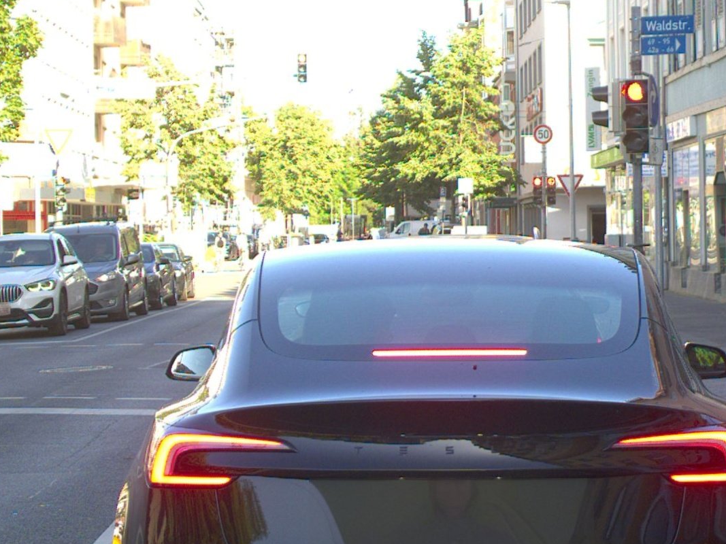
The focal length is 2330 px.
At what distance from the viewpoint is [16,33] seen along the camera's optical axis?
171 ft

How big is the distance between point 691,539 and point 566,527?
34 centimetres

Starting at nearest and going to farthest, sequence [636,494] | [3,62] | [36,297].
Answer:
[636,494] < [36,297] < [3,62]

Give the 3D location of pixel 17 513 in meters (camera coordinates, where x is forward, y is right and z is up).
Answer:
(12.34, -1.82, -1.26)

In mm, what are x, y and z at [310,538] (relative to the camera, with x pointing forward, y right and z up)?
(5746, -129, -652)

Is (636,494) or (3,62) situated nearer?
(636,494)

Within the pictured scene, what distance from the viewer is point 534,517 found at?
18.9 feet

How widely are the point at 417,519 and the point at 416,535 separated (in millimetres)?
46

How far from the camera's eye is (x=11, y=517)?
1228 centimetres

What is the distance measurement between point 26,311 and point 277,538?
29069 mm

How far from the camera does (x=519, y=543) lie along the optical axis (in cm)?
571

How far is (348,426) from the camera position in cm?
570

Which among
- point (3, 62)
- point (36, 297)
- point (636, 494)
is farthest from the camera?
point (3, 62)

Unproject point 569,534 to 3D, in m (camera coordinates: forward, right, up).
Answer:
(5.73, 0.51, -0.64)

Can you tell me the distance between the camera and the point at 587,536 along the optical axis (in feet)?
18.8

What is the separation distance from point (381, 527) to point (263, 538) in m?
0.32

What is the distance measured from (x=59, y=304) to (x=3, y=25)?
18900 mm

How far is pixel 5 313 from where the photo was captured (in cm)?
3442

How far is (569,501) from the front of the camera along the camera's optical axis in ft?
18.6

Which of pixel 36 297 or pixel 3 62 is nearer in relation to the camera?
pixel 36 297

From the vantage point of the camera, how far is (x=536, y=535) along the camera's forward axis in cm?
576

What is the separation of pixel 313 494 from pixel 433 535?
1.02 feet
